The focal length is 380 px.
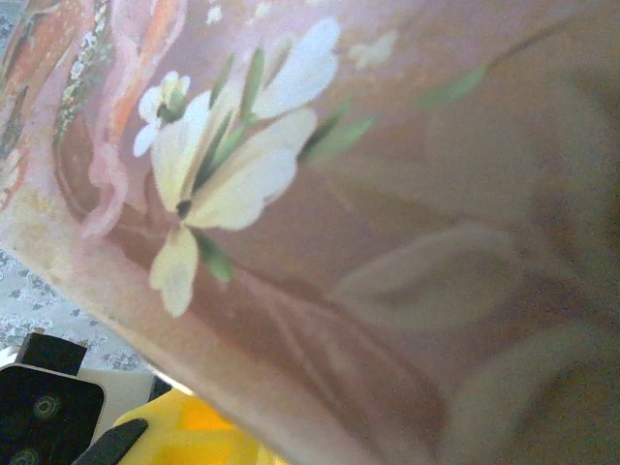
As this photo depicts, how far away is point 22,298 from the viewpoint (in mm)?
581

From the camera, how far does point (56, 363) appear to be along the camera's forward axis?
0.490 ft

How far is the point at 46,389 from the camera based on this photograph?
0.143 metres

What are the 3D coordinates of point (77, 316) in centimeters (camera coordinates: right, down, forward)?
(-38.8, 13.8, 62.1)

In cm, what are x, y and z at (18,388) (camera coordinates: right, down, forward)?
(-10.6, 5.7, 13.6)

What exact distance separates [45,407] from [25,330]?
1.843 feet

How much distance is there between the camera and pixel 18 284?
0.579 m

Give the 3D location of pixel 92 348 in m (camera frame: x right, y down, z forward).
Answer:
(-0.368, 0.194, 0.631)

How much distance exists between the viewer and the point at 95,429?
0.149m

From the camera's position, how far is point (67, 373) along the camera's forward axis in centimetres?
15.1

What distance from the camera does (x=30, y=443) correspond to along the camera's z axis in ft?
0.439

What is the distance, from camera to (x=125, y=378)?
0.551ft

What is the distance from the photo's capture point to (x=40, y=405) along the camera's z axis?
13.9 centimetres
